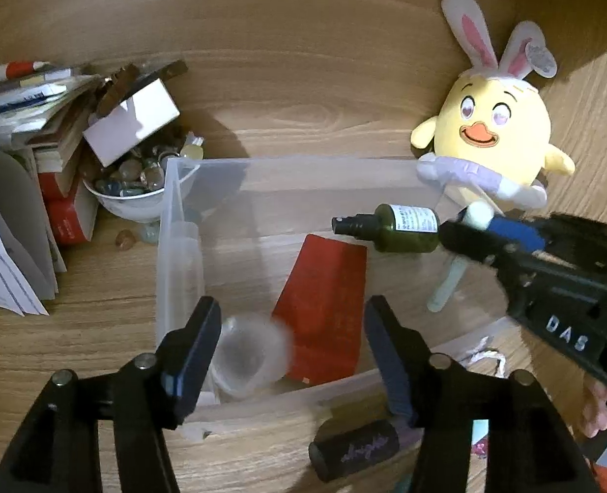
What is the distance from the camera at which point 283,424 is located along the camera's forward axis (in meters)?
0.157

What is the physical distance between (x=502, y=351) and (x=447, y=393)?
20.8 cm

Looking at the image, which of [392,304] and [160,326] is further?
[392,304]

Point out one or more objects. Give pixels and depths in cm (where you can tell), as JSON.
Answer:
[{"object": "dark green spray bottle", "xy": [397, 228], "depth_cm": 23.8}, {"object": "red packet", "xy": [323, 302], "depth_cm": 19.4}, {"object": "dark tube", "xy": [358, 449], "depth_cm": 12.9}, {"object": "clear plastic bin", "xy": [176, 223]}, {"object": "stick", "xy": [446, 287], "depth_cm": 20.3}, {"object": "clear plastic cup", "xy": [252, 353]}]

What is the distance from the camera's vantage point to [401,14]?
0.247m

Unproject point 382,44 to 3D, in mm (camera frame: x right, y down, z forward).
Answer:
(90, -220, 272)

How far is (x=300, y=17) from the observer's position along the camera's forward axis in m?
0.226

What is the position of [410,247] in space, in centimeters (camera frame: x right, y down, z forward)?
(9.2, 0.2, 24.9)

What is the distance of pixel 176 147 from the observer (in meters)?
0.225

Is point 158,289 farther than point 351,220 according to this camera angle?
No

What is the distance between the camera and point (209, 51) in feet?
0.733

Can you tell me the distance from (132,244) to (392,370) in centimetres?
22.5

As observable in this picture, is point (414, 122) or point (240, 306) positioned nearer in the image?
point (240, 306)

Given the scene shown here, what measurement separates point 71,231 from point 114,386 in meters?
0.185

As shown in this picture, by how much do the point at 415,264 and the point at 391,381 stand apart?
0.199 metres

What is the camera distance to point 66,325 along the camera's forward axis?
0.535ft

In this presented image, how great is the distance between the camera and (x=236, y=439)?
14.5cm

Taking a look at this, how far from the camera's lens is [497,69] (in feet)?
0.873
